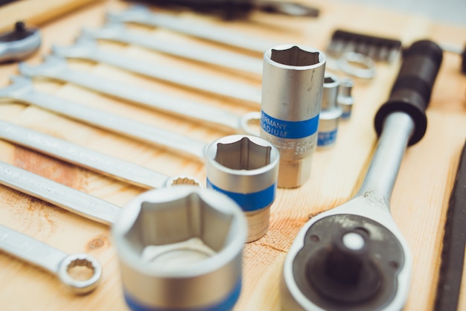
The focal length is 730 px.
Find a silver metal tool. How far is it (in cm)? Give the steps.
Location: (142, 97)
Edge pixels: (21, 63), (251, 128)
Apparent size = √((251 − 21)² + (128 − 63)²) = 239 px
True size ≈ 15.8 cm
Depth = focal length × true size ÷ apparent size = 730 × 15.8 ÷ 239 = 48.3 cm
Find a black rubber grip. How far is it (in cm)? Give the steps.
Location: (413, 87)
Edge pixels: (409, 143), (429, 41)
Apparent size = √((429 − 409)² + (143 − 41)²) = 104 px
True size ≈ 6.7 cm
Depth = focal length × true size ÷ apparent size = 730 × 6.7 ÷ 104 = 47.0 cm
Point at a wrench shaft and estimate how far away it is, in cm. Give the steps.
Location: (115, 123)
Edge pixels: (16, 94), (202, 150)
Apparent size = √((202 − 16)² + (150 − 94)²) = 194 px
True size ≈ 12.1 cm
Depth = focal length × true size ÷ apparent size = 730 × 12.1 ÷ 194 = 45.5 cm
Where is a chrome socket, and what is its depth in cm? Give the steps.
Location: (292, 107)
Edge pixels: (292, 45), (292, 186)
Apparent size = 186 − 45 = 141 px
True size ≈ 7.5 cm
Depth = focal length × true size ÷ apparent size = 730 × 7.5 ÷ 141 = 38.8 cm
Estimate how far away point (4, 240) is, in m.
0.37
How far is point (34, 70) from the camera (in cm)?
50.6
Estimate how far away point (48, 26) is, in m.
0.58
